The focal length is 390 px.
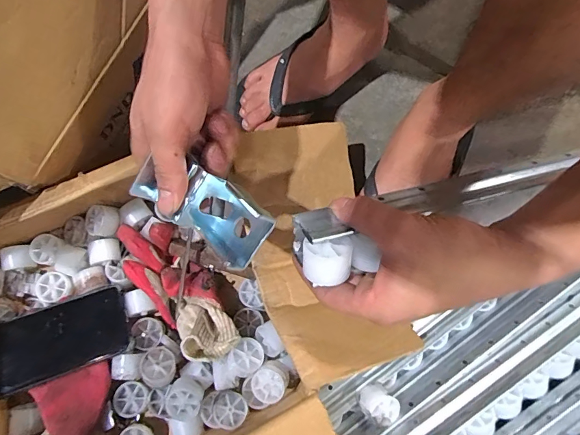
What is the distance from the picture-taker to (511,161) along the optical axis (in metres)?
0.53

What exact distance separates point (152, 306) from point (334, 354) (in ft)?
0.69

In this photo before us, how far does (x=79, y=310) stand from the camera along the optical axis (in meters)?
0.42

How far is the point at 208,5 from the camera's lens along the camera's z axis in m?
0.26

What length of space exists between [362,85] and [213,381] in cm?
41.6

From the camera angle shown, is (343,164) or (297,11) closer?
(343,164)

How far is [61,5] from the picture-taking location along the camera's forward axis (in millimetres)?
318

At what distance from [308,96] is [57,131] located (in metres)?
0.27

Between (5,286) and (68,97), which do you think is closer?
(68,97)

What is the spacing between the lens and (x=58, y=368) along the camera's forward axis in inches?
15.53

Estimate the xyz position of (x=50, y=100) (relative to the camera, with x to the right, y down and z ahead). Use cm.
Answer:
(-21.4, -10.5, 33.6)

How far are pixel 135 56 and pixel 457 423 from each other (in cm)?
48.1

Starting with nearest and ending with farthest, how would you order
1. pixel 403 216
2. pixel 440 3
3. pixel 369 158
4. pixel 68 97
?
pixel 403 216
pixel 68 97
pixel 369 158
pixel 440 3

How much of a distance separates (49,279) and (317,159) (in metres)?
0.34

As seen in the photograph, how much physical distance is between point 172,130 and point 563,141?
52.8 cm

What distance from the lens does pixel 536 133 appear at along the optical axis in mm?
541

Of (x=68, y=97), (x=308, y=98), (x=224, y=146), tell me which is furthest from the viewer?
(x=308, y=98)

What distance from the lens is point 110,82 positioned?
1.229 ft

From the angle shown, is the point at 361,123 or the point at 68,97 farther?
the point at 361,123

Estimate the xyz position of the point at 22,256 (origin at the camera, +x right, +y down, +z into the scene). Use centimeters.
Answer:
(-30.8, 4.5, 43.2)

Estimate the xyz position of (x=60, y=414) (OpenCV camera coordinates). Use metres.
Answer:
(-0.227, 0.195, 0.373)

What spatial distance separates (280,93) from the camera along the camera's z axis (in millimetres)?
478

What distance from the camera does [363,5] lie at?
0.39 metres
